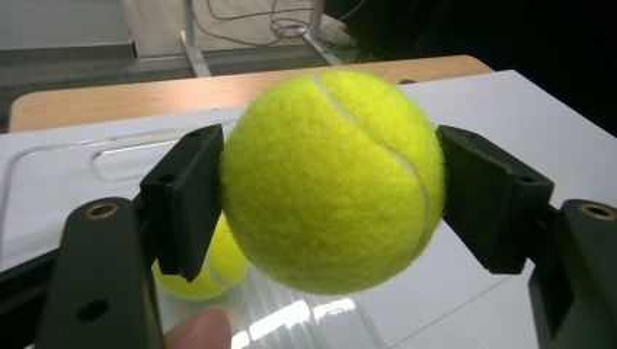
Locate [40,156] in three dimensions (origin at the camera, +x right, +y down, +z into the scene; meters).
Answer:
(-0.169, -0.012, 0.197)

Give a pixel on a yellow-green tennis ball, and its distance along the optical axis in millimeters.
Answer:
(333,178), 63 millimeters

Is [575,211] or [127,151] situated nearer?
[575,211]

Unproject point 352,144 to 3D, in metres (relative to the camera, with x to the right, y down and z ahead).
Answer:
(0.009, -0.006, 0.064)

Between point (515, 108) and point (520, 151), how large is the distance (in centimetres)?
13.2

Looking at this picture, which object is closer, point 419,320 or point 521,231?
point 521,231

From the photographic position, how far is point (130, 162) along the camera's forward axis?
23.7 cm

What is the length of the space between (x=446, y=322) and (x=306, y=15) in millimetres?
2608

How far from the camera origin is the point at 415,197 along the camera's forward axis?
0.227 ft

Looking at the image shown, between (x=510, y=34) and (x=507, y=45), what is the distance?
4.4 cm

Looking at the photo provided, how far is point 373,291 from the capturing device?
25.0 cm

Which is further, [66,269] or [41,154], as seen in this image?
[41,154]

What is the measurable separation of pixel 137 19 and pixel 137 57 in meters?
0.463

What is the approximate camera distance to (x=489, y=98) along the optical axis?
0.529 meters

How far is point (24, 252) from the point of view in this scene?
21.9 centimetres

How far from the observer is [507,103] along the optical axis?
1.734ft

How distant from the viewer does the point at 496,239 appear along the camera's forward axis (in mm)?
79

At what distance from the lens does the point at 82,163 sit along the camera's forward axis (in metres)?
0.217
